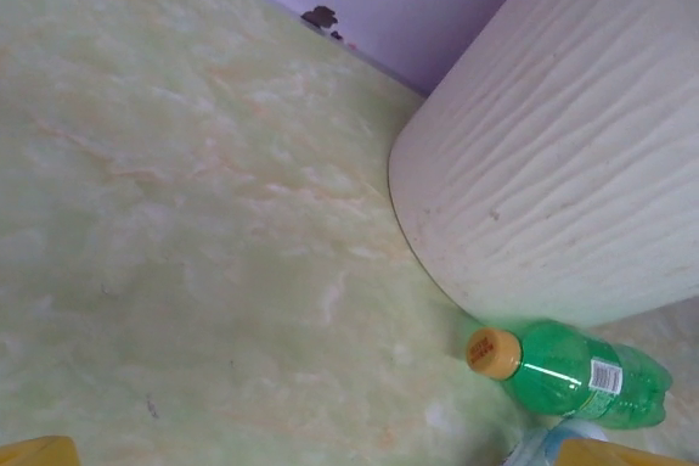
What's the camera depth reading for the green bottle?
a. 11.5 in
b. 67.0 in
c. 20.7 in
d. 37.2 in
a.
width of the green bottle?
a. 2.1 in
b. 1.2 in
a.
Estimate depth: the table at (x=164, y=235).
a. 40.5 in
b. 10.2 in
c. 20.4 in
b.
